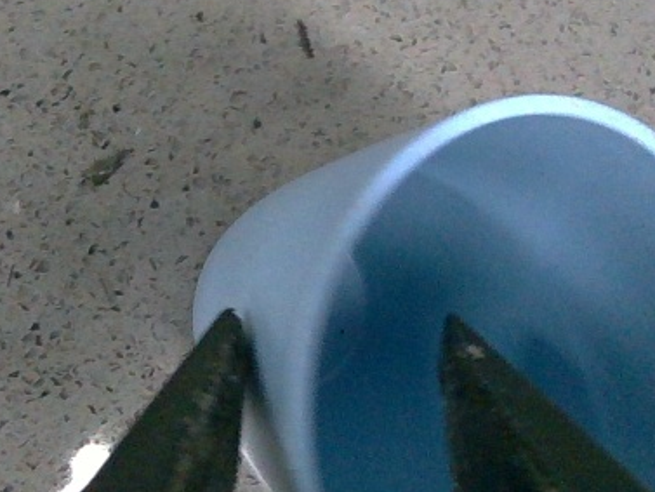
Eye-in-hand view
Give the depth of point (256, 334) relative to the camera. (in m)
Answer: The camera is 0.096m from point (256, 334).
Give the depth of point (112, 84) relative to the camera. (in m)
Answer: The camera is 0.171m from point (112, 84).
Give the depth of point (285, 459) relative to the camera. (in m)
Answer: The camera is 0.085m from point (285, 459).
Give the depth of point (6, 355) relative to the camera. (in m)
Answer: The camera is 0.159m from point (6, 355).
Give the depth of point (65, 146) relative to the camera. (in m)
Answer: The camera is 0.166m from point (65, 146).
Give the depth of point (190, 379) relative to the camera. (in m)
Answer: The camera is 0.083m from point (190, 379).
Need depth of point (610, 49) from the camera. (in m)
Answer: Depth: 0.240m.
Straight-line distance, point (112, 84) to point (285, 459), in m?
Answer: About 0.120m apart.
